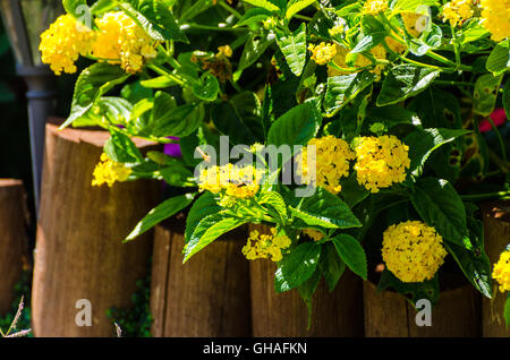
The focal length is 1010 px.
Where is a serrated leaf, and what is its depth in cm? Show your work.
Pixel: (161, 214)
Edges: (125, 240), (194, 194)
Size in pixels = √((194 - 125)² + (240 - 194)²) = 83 px
Actual size ≈ 6.0 cm
Distance from the camera = focal length · actual size / size in pixels = 1010 · 6.0 / 83 = 73.0 cm
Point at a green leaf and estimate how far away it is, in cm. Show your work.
Pixel: (325, 211)
Edges: (290, 207), (360, 223)
Size in pixels = √((360 - 290)² + (223 - 207)²) = 72 px
Actual size ≈ 4.5 cm
Distance from the camera = focal length · actual size / size in pixels = 1010 · 4.5 / 72 = 63.1 cm
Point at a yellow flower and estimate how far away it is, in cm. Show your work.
Pixel: (413, 251)
Edges: (384, 231), (438, 268)
Size in pixels = √((438 - 384)² + (268 - 231)²) = 65 px
Actual size ≈ 4.1 cm
Distance from the camera = focal length · actual size / size in pixels = 1010 · 4.1 / 65 = 63.7 cm
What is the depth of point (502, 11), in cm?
55.3
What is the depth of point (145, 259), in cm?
87.2
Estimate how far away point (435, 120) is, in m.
0.687
